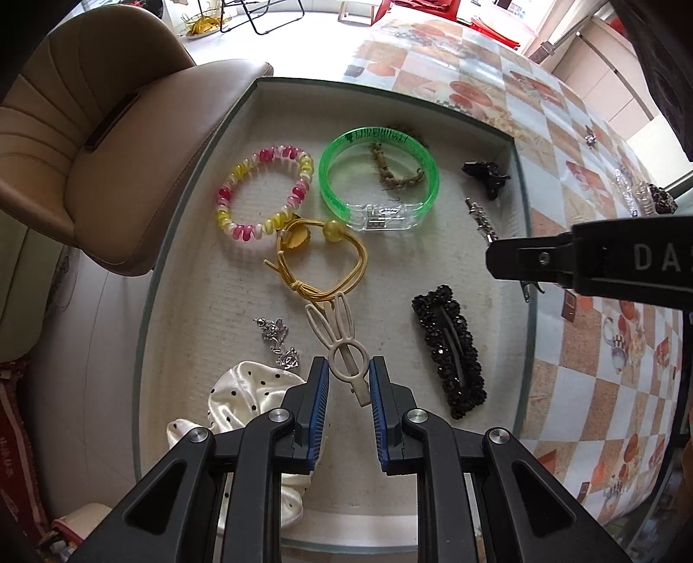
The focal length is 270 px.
the tray near (182,243) distance from lens: 5.1 inches
the bunny clip near (340,347) minus the point at (390,426) depth: 2.2 inches
nearer of the point at (171,228) and the point at (169,188): the point at (171,228)
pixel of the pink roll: not found
viewer distance to the point at (505,281): 6.4 inches
